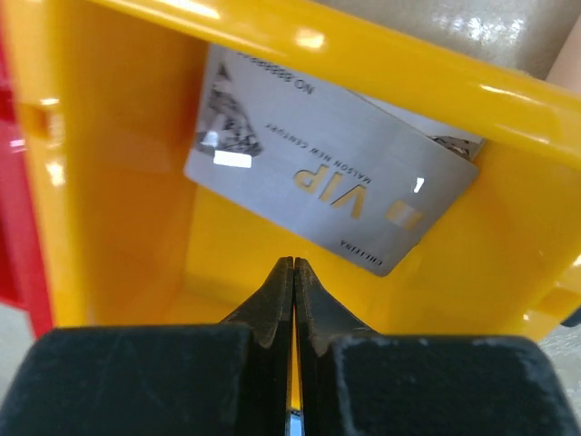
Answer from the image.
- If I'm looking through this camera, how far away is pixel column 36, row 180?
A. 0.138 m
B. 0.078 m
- B
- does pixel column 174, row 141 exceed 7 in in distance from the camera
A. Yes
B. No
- B
